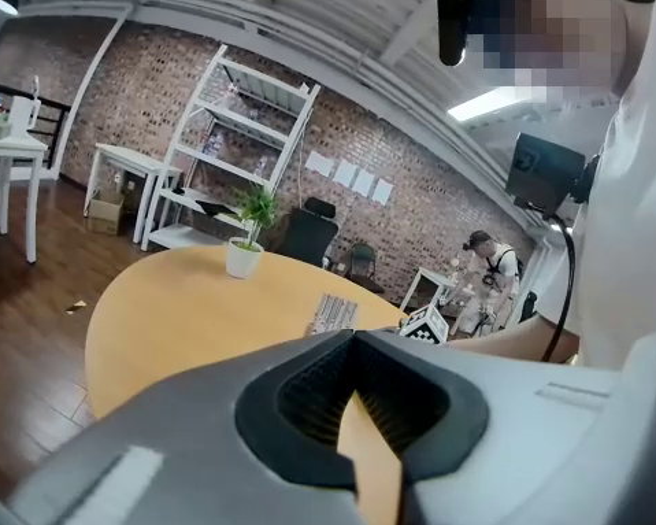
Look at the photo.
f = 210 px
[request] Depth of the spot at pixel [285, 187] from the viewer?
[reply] 7.7 ft
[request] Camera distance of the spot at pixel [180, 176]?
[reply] 6.7 ft
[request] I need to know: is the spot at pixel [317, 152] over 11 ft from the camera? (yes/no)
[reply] no
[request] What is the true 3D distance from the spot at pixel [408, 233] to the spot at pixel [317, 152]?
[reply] 5.7 ft
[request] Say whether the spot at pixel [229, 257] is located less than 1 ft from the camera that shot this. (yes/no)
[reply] no
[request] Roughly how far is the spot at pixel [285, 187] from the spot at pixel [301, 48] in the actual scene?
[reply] 5.8 ft
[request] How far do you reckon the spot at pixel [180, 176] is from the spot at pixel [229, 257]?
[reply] 7.5 ft
